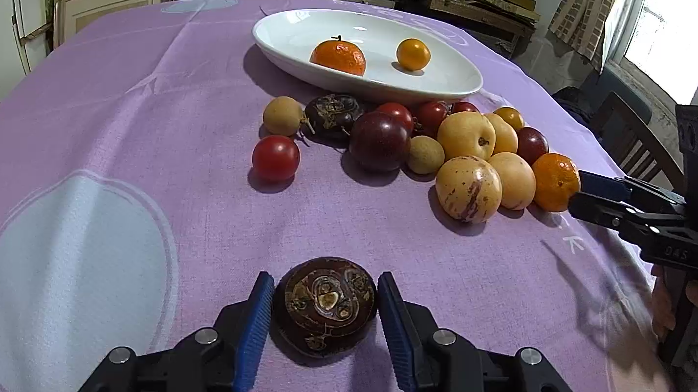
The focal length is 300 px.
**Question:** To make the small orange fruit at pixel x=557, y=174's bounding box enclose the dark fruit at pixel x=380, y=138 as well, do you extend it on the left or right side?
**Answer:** Left

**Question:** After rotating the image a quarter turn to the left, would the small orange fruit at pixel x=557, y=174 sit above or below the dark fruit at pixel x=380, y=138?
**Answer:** Above

